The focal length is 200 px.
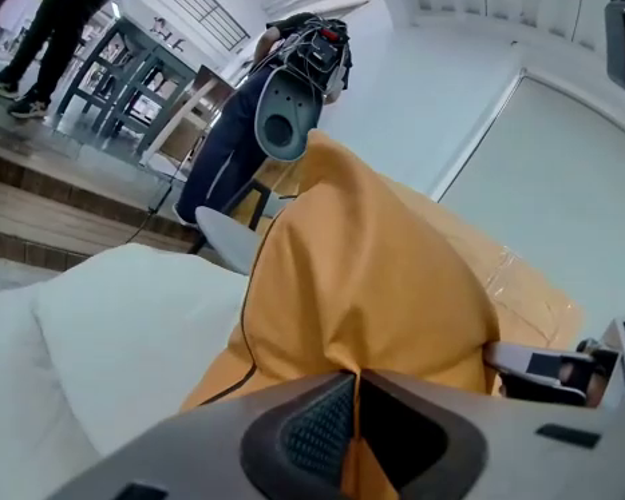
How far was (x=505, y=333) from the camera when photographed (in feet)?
1.538

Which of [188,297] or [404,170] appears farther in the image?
[404,170]

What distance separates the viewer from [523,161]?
2.277 feet

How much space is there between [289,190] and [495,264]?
1069mm

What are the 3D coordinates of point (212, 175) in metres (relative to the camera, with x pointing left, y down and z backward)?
(0.572, -0.419, -1.102)

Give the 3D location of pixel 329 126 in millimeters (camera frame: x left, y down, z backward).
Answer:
(-87, -804, -1218)

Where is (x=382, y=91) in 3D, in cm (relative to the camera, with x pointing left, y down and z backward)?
(-40.2, -104.7, -109.5)

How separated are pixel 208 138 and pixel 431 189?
3.924 ft

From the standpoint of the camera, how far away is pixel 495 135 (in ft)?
2.638

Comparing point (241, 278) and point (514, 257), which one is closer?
point (241, 278)

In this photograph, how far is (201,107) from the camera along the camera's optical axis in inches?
73.40

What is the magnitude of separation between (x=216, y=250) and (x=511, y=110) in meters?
1.738

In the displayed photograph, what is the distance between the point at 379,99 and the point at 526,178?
98.1 cm

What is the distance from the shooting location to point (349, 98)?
1216 millimetres

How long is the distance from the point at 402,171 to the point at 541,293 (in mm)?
794

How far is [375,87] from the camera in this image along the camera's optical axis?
1.137m

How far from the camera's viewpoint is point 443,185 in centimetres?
87.5

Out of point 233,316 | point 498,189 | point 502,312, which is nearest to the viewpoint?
point 233,316

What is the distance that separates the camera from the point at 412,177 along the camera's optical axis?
846mm

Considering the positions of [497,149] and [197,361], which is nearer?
[197,361]

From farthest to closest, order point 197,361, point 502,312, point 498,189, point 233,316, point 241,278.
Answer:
1. point 498,189
2. point 502,312
3. point 241,278
4. point 233,316
5. point 197,361

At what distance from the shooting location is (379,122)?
3.391 ft

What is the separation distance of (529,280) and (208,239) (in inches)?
41.98
